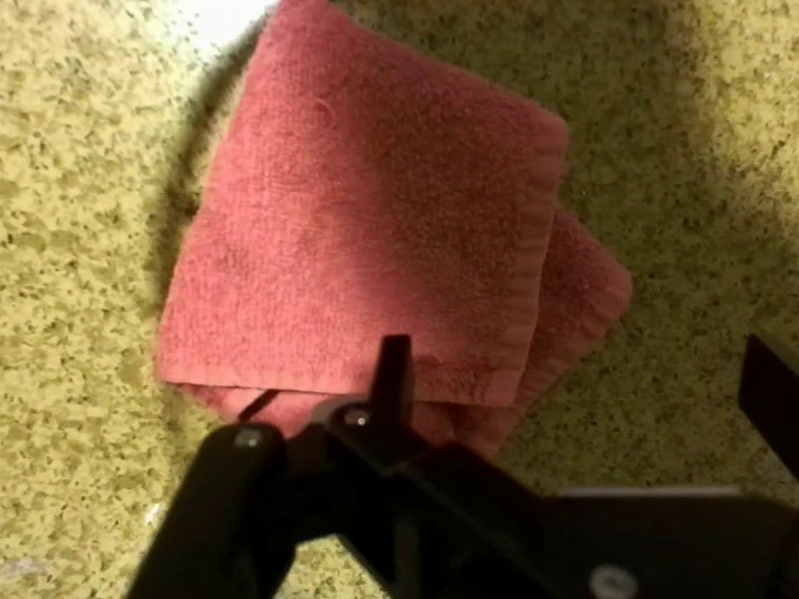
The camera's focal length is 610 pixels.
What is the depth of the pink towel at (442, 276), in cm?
22.2
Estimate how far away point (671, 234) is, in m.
0.264
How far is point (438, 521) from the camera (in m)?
0.087
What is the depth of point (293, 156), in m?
0.202
